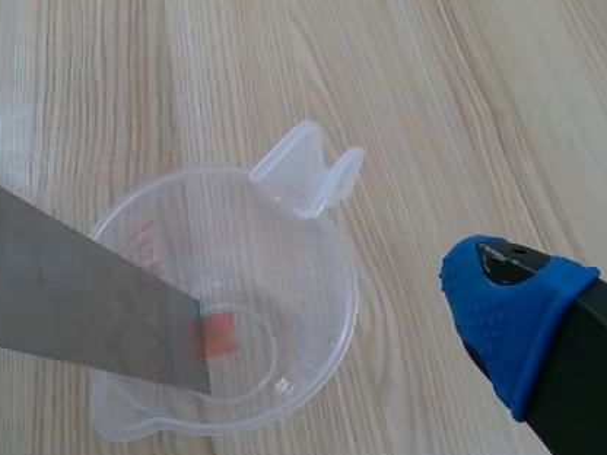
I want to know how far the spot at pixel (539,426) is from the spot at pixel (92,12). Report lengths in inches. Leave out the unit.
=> 14.4
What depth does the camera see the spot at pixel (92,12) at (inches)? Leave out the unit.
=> 14.4
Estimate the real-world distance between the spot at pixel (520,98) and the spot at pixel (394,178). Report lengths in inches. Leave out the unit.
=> 4.0
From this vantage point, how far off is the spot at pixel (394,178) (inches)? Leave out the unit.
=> 12.8
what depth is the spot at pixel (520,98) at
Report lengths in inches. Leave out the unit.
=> 14.1
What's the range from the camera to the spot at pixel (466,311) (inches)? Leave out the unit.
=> 4.3
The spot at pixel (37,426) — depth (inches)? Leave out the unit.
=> 9.8
